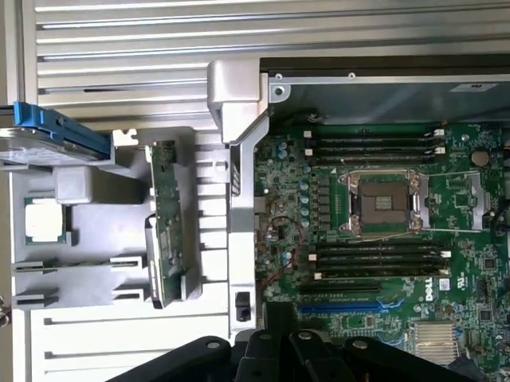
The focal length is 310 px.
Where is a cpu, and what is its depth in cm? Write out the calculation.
Location: (44, 221)
Endpoints: (45, 198), (45, 242)
Size in the image = 242 - 198 = 44 px
True size ~ 5.0 cm
Depth = focal length * true size / size in the image = 310 * 5.0 / 44 = 35.2 cm
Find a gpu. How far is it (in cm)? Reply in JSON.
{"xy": [166, 231], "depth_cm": 31.2}
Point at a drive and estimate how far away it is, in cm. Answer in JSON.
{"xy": [41, 142], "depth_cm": 25.2}
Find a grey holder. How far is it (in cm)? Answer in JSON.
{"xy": [88, 187], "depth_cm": 23.3}
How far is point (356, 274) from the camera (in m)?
0.355
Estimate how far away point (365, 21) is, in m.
0.391
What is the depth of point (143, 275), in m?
0.364
